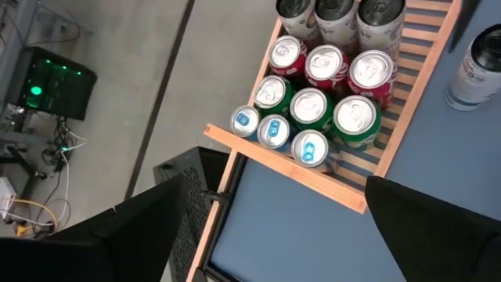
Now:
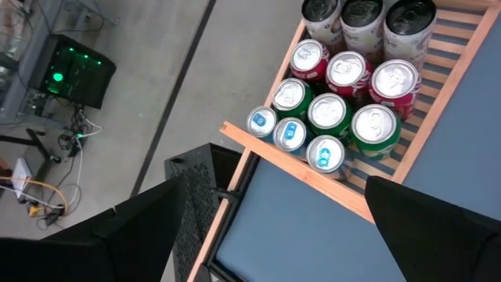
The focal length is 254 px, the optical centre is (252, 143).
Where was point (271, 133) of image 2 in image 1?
[255, 132]
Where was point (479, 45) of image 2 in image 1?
[450, 31]
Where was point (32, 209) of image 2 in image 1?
[20, 229]
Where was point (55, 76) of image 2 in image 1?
[34, 90]
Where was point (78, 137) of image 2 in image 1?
[63, 151]
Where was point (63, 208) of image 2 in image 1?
[52, 225]
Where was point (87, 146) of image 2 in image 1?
[73, 159]
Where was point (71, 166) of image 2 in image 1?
[58, 181]
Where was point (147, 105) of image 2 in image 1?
[132, 113]
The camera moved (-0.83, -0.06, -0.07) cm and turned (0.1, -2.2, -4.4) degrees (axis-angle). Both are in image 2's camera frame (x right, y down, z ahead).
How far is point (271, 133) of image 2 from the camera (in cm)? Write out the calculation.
Same point in image 1: (255, 132)
Lens distortion: small
With the camera's turn undone = (255, 132) rotated by (-0.1, 2.2, 4.4) degrees = (266, 133)
Parallax in x = 266 - 271 = -5 px, too small to triangulate
Estimated depth ≈ 38.7 cm
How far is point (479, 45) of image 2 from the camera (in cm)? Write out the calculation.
Same point in image 1: (450, 31)
Lens distortion: small
With the camera's turn undone = (450, 31) rotated by (-0.1, 2.2, 4.4) degrees = (474, 44)
Parallax in x = 474 - 479 = -5 px, too small to triangulate
Estimated depth ≈ 38.3 cm
